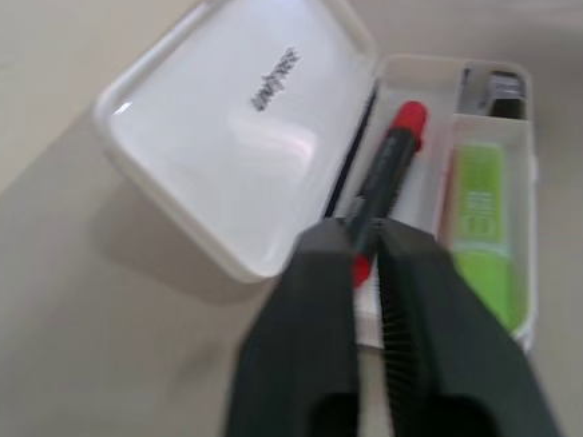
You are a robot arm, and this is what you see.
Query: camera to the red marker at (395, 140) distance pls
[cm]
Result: Approximately 25.2 cm.
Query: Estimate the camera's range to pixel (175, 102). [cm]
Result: Approximately 19.1 cm.
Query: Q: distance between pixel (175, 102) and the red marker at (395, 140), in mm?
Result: Approximately 110 mm.
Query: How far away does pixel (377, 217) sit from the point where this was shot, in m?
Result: Approximately 0.220 m.
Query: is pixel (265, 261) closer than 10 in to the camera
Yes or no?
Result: Yes.
